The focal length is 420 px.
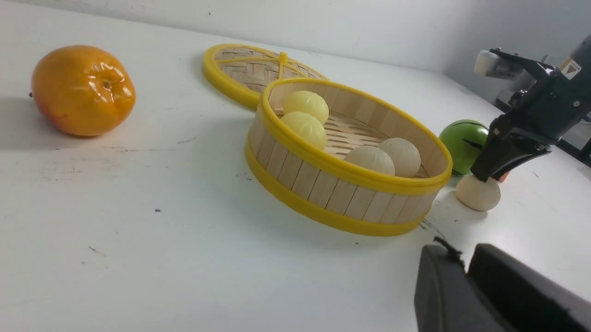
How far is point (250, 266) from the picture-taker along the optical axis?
318 millimetres

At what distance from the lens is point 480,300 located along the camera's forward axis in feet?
0.29

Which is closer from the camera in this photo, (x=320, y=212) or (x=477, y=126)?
(x=320, y=212)

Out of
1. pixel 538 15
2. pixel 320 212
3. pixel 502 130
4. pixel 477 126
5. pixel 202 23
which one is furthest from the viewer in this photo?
pixel 538 15

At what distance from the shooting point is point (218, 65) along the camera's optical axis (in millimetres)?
581

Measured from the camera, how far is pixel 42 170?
330mm

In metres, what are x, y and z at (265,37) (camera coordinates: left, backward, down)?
(0.065, -0.826, -0.265)

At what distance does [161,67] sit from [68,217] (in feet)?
1.06

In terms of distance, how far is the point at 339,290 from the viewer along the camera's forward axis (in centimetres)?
32.7

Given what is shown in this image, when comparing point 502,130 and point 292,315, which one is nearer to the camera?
point 292,315

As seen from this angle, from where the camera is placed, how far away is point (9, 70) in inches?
17.13

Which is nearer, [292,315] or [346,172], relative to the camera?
[292,315]

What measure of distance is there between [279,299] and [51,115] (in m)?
0.24

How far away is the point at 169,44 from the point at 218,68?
0.13m

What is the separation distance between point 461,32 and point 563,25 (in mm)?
423

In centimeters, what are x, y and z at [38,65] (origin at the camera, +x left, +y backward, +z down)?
(21.8, -35.0, -8.9)

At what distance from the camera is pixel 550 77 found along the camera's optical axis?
16.59 inches

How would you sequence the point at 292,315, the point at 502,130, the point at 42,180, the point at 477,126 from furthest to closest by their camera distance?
1. the point at 477,126
2. the point at 502,130
3. the point at 42,180
4. the point at 292,315

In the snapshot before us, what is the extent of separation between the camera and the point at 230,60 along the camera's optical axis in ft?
1.96

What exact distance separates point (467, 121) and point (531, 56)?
895 millimetres

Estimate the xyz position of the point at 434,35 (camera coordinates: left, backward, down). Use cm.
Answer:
(-33.8, -103.5, -33.7)

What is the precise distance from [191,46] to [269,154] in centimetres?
36.2

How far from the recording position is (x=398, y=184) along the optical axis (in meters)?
0.37
